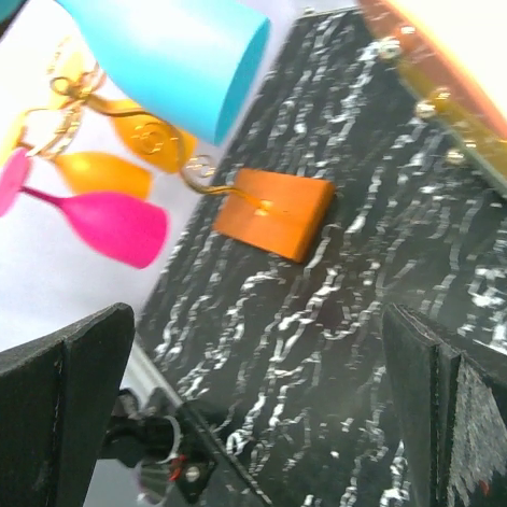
> Q: lateral offset of the bowl @ (177, 54) from the end effector's fingertips. I need it in inches. Roughly is fine.
left by 2
> fingertips—the white-and-orange rounded drawer box @ (505, 86) distance? I need it in inches. Roughly is fine. Digits only.
8
> If the hand keeps moving straight where it points, how far until the fingertips are level with the bowl @ (177, 54)? I need it in inches. Roughly is fine. Digits only.
6
